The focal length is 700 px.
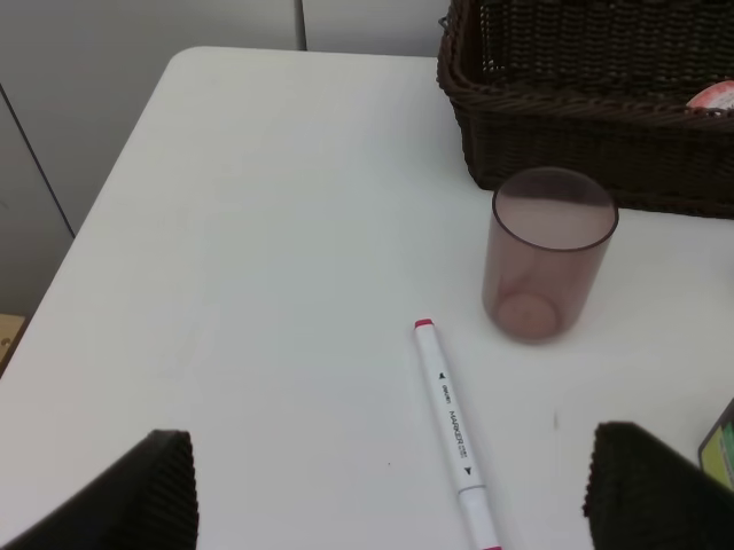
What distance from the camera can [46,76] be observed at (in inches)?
27.99

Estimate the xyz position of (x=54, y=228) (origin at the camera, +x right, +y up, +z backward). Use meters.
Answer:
(-0.402, 0.056, -0.911)

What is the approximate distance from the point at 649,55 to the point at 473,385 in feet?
1.100

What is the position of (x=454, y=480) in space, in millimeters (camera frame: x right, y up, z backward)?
(44, -103, -345)

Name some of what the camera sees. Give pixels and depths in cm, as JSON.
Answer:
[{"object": "white red-tipped marker", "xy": [454, 427], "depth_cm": 35.9}, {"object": "mauve cup", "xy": [548, 256], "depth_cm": 34.3}, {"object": "pink bottle", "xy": [713, 95], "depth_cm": 49.5}, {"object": "dark brown basket", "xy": [572, 102], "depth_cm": 41.2}]

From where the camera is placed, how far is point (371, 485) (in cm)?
35.3

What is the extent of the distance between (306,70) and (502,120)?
0.736 feet

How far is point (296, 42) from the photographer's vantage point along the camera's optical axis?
0.636 meters

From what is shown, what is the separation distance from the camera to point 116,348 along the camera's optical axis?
1.349 ft

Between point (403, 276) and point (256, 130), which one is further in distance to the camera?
point (256, 130)

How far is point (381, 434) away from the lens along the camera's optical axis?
14.59 inches

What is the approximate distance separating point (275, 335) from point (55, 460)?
0.133 meters

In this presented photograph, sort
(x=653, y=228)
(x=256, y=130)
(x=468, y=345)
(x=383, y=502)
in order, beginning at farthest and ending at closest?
1. (x=256, y=130)
2. (x=653, y=228)
3. (x=468, y=345)
4. (x=383, y=502)

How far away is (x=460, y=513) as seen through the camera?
1.120ft

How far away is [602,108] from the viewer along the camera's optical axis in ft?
1.331

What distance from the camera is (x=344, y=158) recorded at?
1.697ft

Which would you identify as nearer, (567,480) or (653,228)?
(567,480)

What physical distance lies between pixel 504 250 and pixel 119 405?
22.5 cm
